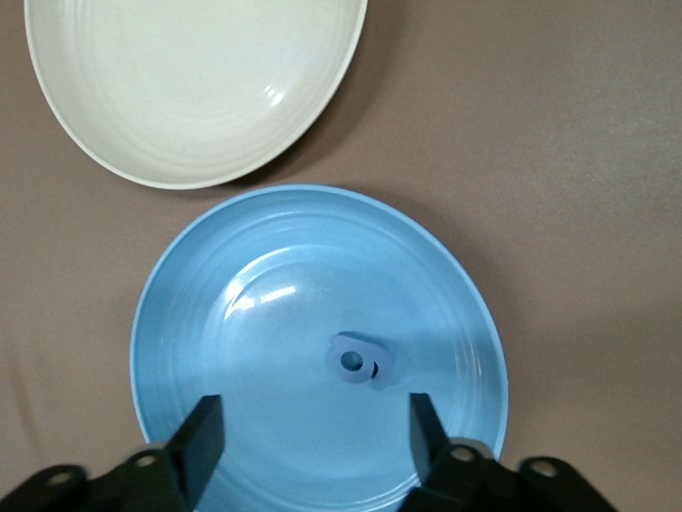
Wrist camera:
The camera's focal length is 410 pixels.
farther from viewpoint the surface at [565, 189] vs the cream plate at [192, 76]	The cream plate at [192, 76].
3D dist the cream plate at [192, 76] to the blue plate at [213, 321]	14 cm.
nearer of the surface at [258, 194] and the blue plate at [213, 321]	The surface at [258, 194].
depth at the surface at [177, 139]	24 cm.
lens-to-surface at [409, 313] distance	21 cm.
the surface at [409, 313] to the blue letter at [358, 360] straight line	4 cm.
